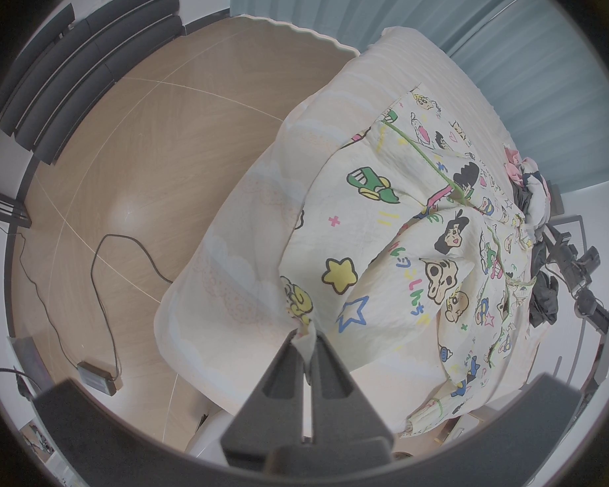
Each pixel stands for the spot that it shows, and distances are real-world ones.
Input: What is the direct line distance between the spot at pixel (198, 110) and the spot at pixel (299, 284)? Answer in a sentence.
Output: The distance of the spot at pixel (198, 110) from the spot at pixel (299, 284) is about 33.0 in.
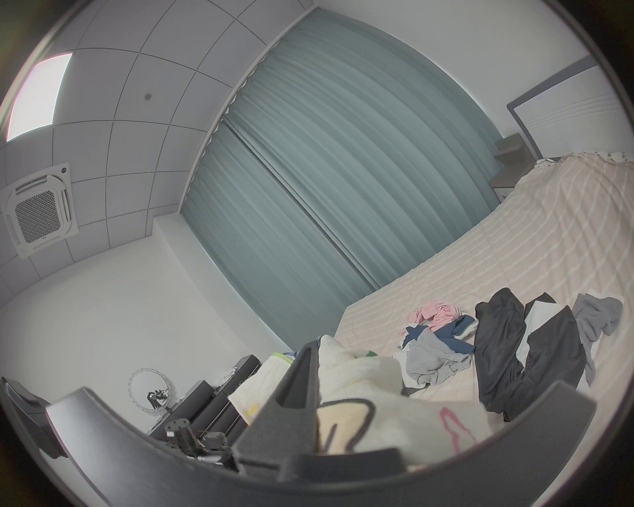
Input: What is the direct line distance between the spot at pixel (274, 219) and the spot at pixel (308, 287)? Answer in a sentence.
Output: The distance of the spot at pixel (274, 219) from the spot at pixel (308, 287) is about 32.0 in.
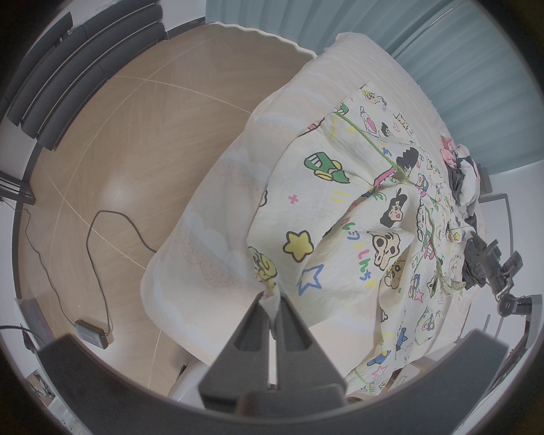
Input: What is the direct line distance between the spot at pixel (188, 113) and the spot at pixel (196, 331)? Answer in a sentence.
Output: The distance of the spot at pixel (188, 113) from the spot at pixel (196, 331) is about 30.9 in.
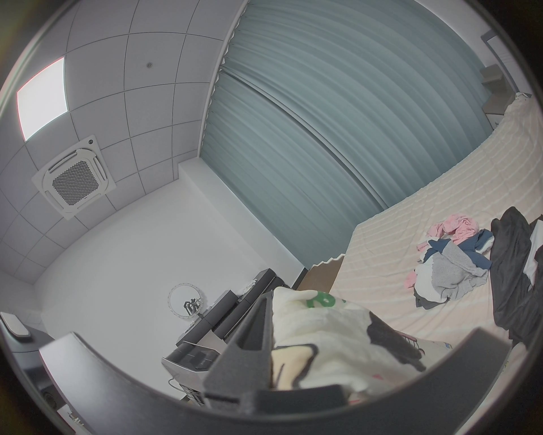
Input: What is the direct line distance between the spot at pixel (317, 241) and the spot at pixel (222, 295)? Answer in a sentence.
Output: The distance of the spot at pixel (317, 241) from the spot at pixel (222, 295) is about 59.9 in.
